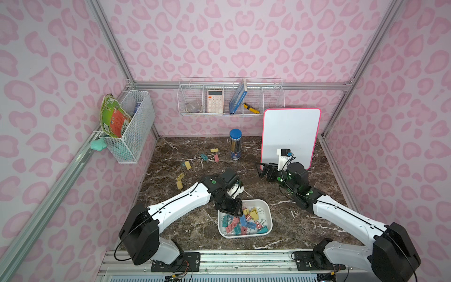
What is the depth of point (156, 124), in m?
1.203
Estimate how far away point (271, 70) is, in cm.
93.4
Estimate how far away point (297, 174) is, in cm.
59.7
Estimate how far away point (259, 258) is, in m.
0.763
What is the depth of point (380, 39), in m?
0.780
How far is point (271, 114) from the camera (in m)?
0.844
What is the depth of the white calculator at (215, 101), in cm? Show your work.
Opposite edges: (215, 89), (215, 113)
Actual span ≈ 13.0 cm
Span in pixels = 113 - 89 = 24 px
Focal length ≈ 180 px
Depth = focal length * actual span / span in pixels = 180 * 13.0 / 24 = 97.5 cm
